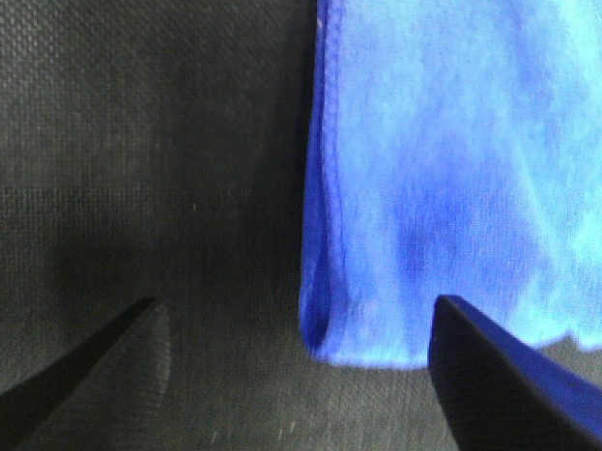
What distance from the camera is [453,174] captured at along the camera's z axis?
0.15m

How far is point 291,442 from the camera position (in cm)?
16.7

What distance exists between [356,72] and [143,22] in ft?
0.20

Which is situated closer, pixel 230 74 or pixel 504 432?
pixel 504 432

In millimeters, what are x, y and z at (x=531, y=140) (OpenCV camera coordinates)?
(75, -28, 156)

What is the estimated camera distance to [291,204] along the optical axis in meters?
0.15

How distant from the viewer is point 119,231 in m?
0.14

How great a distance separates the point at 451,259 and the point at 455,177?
0.03 meters

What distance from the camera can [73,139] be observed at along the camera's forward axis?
128 mm

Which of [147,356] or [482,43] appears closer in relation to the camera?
[147,356]

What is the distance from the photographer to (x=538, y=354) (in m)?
0.09

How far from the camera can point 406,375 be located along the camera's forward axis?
17.4cm

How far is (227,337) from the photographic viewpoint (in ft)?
0.50

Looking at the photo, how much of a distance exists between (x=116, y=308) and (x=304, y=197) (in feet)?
0.21

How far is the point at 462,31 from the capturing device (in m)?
0.14

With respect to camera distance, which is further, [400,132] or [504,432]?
[400,132]

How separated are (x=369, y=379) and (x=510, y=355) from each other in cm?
8.8

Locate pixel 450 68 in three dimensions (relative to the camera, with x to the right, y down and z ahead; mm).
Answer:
(45, -48, 144)

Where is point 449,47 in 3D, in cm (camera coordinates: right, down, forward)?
(4.5, -5.4, 14.2)
